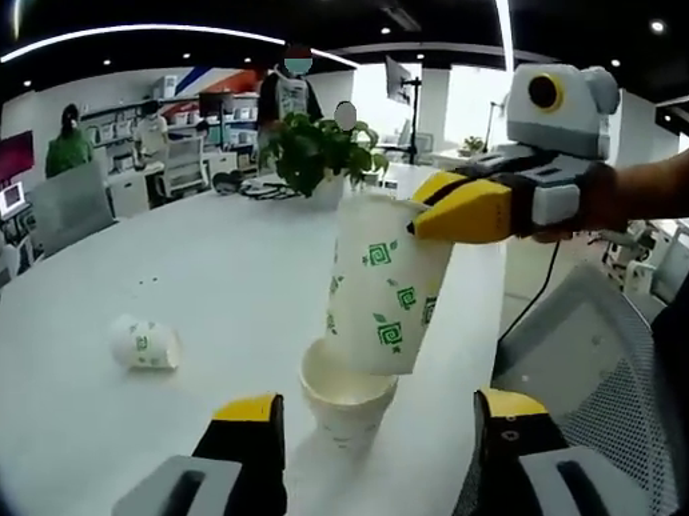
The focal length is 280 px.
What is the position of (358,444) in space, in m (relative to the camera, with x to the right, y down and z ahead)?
(0.008, 0.171, 0.219)

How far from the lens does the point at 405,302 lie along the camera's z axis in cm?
13.2

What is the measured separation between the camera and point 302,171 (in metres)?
0.810

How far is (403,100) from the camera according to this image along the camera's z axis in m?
2.073

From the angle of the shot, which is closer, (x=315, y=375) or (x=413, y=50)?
(x=315, y=375)

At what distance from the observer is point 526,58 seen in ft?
10.571

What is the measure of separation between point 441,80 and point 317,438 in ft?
20.811

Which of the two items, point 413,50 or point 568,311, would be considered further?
point 413,50

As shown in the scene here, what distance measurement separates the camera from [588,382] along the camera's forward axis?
0.200m

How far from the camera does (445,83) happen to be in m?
4.794

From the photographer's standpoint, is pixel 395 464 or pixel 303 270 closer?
pixel 395 464

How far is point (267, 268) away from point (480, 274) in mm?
428

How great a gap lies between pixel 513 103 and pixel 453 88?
239.06 inches

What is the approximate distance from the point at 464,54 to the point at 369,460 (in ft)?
20.269

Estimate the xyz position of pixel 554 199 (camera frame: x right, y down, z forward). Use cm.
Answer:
(10.6, -3.1, 11.3)

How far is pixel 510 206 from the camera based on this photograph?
11.7 centimetres

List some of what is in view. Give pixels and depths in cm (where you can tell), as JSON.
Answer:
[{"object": "potted plant", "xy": [317, 151], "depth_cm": 74.8}, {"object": "mesh chair", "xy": [597, 358]}, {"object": "white table", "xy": [210, 278], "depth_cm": 50.4}]

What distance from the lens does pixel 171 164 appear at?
2.423 m
